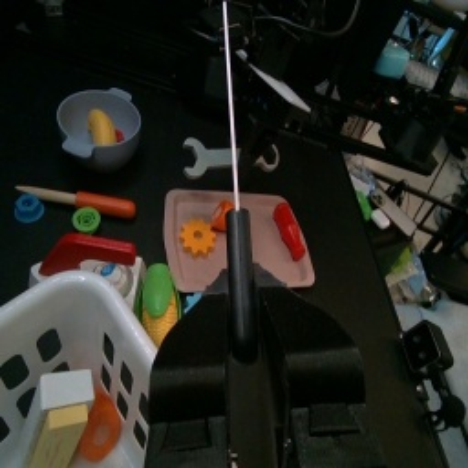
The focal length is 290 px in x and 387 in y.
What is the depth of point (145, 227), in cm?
38.9
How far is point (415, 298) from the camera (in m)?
1.455
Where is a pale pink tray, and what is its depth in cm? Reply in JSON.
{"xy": [269, 251], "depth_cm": 44.0}
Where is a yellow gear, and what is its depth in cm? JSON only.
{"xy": [198, 238], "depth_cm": 40.8}
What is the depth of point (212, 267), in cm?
38.7
